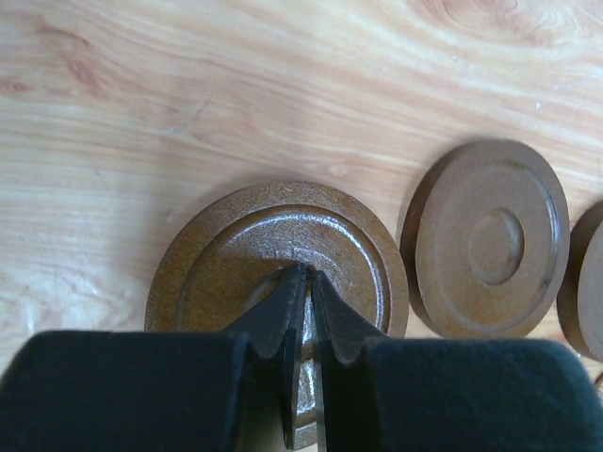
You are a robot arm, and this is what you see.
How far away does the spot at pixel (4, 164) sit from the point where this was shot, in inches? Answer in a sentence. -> The spot at pixel (4, 164) lies at roughly 4.5 inches from the camera.
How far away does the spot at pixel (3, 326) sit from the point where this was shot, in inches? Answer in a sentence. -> The spot at pixel (3, 326) lies at roughly 4.6 inches from the camera.
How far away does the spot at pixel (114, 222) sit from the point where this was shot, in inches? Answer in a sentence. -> The spot at pixel (114, 222) lies at roughly 5.0 inches from the camera.
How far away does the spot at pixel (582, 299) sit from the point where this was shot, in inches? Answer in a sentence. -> The spot at pixel (582, 299) lies at roughly 8.5 inches from the camera.
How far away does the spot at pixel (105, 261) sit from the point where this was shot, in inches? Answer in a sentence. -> The spot at pixel (105, 261) lies at roughly 5.0 inches from the camera.
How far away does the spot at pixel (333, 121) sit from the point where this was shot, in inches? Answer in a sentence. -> The spot at pixel (333, 121) lies at roughly 6.2 inches from the camera.
